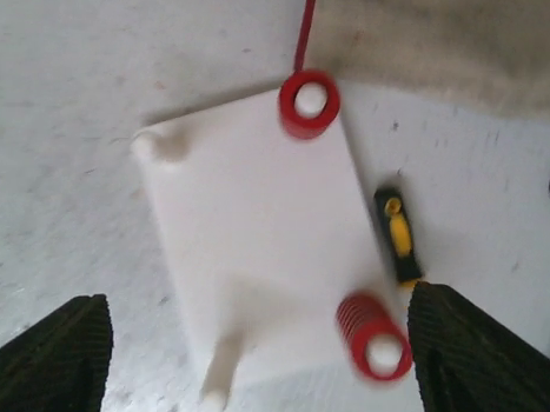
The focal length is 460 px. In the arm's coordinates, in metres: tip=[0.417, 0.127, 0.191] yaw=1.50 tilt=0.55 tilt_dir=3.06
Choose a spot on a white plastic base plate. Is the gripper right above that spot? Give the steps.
White plastic base plate: pixel (263, 214)
Spot straight below the gripper: (254, 232)
Offset right in the image ≈ 0.005 m
Offset up in the image ≈ 0.010 m
Image right, in the arm's axes = (cos(yaw), sin(yaw)) = (cos(1.50), sin(1.50)) = (0.071, 0.997)
Image up, in the arm's axes = (-sin(yaw), cos(yaw)) = (-0.997, 0.071)
Move = offset right · image right + offset up · image up = 0.005 · (0.071, 0.997) + 0.010 · (-0.997, 0.071) = (-0.010, 0.006) m
Goal = tip + move = (0.417, 0.127) + (-0.010, 0.006) = (0.407, 0.133) m
Length of the move = √((-0.010)² + 0.006²) = 0.012 m
Lined up (within 0.02 m)? 0.012 < 0.02, so yes
